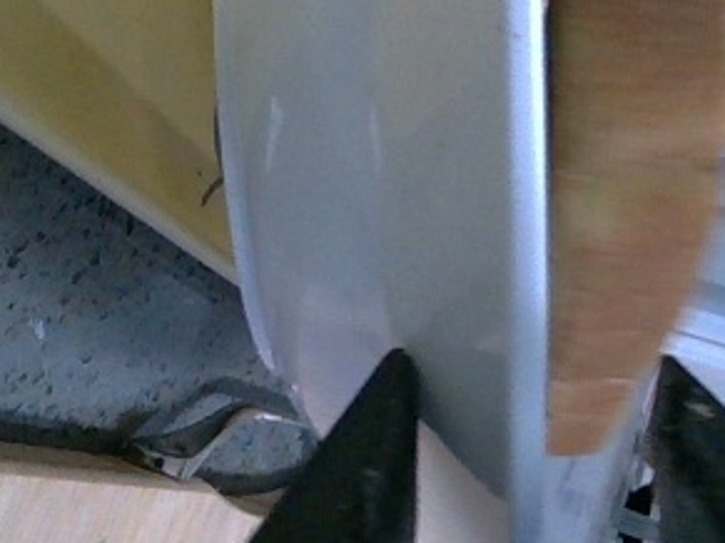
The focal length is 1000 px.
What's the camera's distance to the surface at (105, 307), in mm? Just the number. 178
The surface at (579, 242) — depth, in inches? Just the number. 3.9
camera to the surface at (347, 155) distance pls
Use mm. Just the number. 101
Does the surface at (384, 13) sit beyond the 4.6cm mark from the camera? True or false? true
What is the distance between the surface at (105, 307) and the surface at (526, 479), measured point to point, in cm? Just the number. 11.0
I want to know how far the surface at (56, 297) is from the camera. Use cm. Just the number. 16.6
